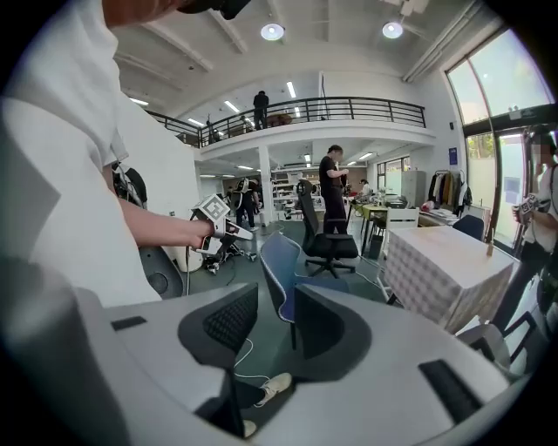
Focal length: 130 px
railed mezzanine pixel: column 348, row 111
pixel column 164, row 183 / pixel column 279, row 266 distance: 2.20 metres
